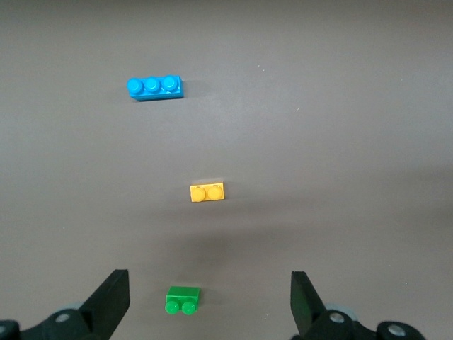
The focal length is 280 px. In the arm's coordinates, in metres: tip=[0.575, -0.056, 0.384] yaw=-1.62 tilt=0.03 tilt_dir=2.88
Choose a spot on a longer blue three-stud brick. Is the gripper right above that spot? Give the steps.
Longer blue three-stud brick: pixel (153, 88)
Going straight down, the gripper lands at: (225, 181)
Error right in the picture ≈ -0.124 m
Error up in the picture ≈ 0.177 m
Picture right, in the arm's axes = (cos(yaw), sin(yaw)) = (cos(-1.62), sin(-1.62)) = (-0.049, -0.999)
Picture up, in the arm's axes = (-sin(yaw), cos(yaw)) = (0.999, -0.049)
Move = error right × picture right + error up × picture up = -0.124 × (-0.049, -0.999) + 0.177 × (0.999, -0.049) = (0.183, 0.115) m
New position = tip + move = (0.575, -0.056) + (0.183, 0.115) = (0.758, 0.059) m
Length of the move = √(0.183² + 0.115²) = 0.216 m
Lined up (within 0.02 m)? 0.216 ≥ 0.02, so no
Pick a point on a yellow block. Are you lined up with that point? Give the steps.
Yellow block: pixel (202, 193)
Going straight down, the gripper lands at: (225, 181)
Error right in the picture ≈ -0.041 m
Error up in the picture ≈ -0.014 m
Picture right, in the arm's axes = (cos(yaw), sin(yaw)) = (cos(-1.62), sin(-1.62)) = (-0.049, -0.999)
Picture up, in the arm's axes = (-sin(yaw), cos(yaw)) = (0.999, -0.049)
Move = error right × picture right + error up × picture up = -0.041 × (-0.049, -0.999) + (-0.014) × (0.999, -0.049) = (-0.012, 0.042) m
New position = tip + move = (0.575, -0.056) + (-0.012, 0.042) = (0.563, -0.014) m
Length of the move = √((-0.012)² + 0.042²) = 0.044 m
Lined up (within 0.02 m)? 0.044 ≥ 0.02, so no
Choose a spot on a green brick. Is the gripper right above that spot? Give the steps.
Green brick: pixel (181, 297)
Going straight down, the gripper lands at: (225, 181)
Error right in the picture ≈ -0.088 m
Error up in the picture ≈ -0.224 m
Picture right, in the arm's axes = (cos(yaw), sin(yaw)) = (cos(-1.62), sin(-1.62)) = (-0.049, -0.999)
Picture up, in the arm's axes = (-sin(yaw), cos(yaw)) = (0.999, -0.049)
Move = error right × picture right + error up × picture up = -0.088 × (-0.049, -0.999) + (-0.224) × (0.999, -0.049) = (-0.219, 0.099) m
New position = tip + move = (0.575, -0.056) + (-0.219, 0.099) = (0.356, 0.043) m
Length of the move = √((-0.219)² + 0.099²) = 0.240 m
Lined up (within 0.02 m)? 0.240 ≥ 0.02, so no
